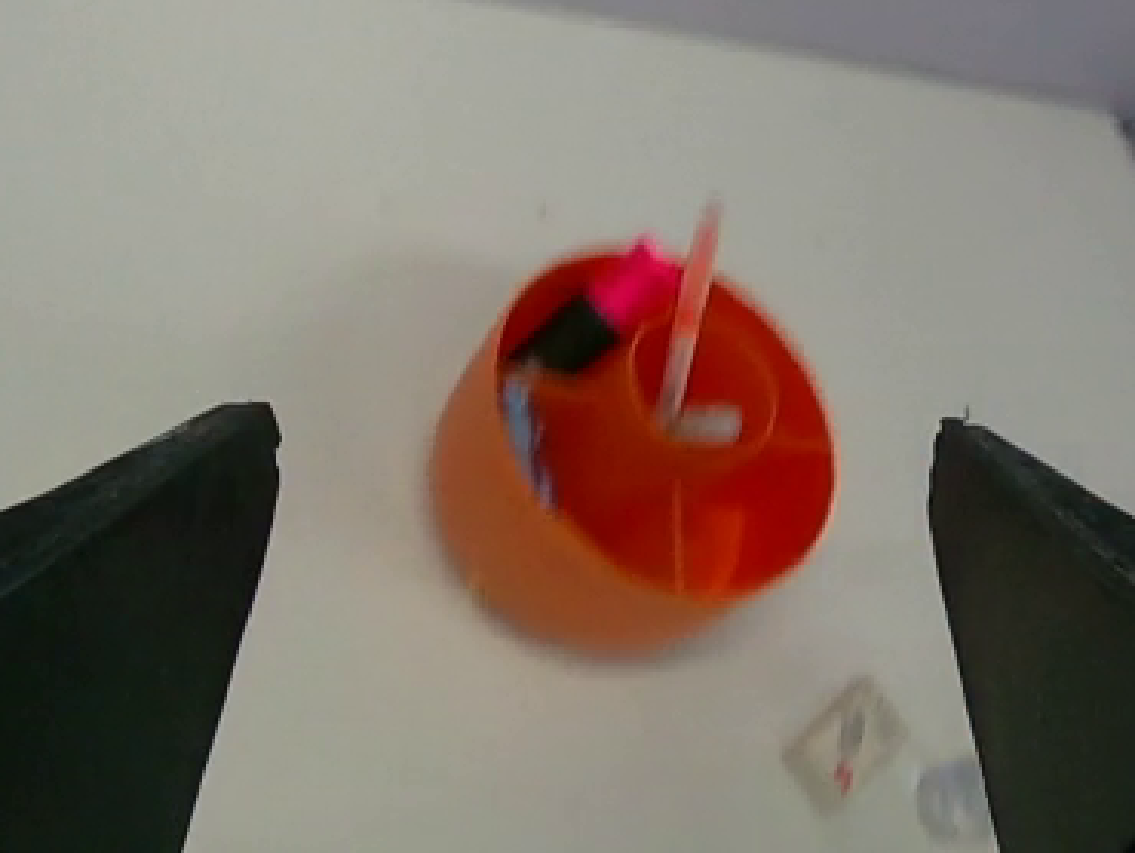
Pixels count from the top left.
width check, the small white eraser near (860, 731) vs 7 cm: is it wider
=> No.
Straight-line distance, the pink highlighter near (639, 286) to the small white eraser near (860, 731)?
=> 21.7 cm.
